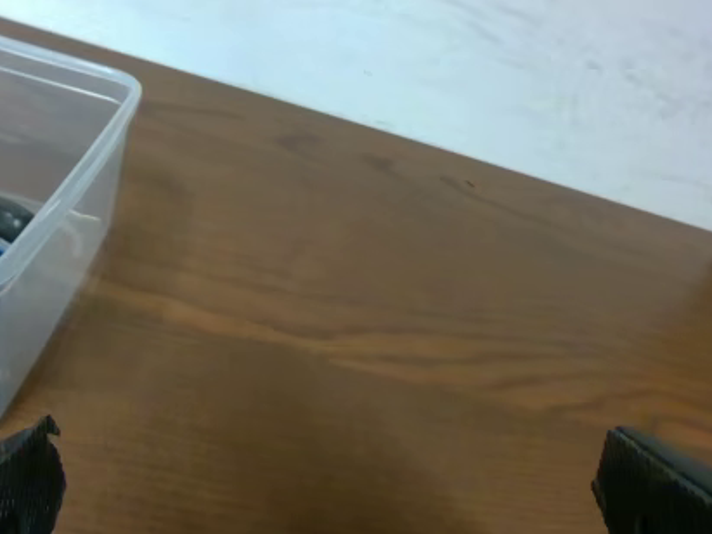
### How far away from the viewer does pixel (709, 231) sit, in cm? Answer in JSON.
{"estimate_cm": 69.9}

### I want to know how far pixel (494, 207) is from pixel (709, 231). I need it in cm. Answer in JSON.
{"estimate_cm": 32.3}

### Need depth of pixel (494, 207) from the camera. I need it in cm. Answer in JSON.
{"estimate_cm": 55.9}

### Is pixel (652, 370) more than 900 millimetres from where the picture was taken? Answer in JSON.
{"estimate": false}

